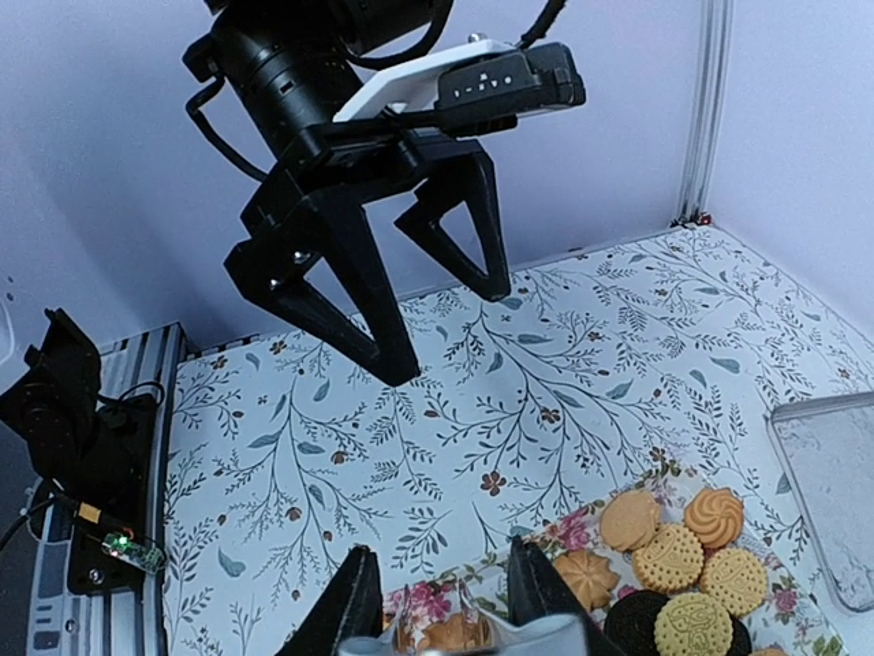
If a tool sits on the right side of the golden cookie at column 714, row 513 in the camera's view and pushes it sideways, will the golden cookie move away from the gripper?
no
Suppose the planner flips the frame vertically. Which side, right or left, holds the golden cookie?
right
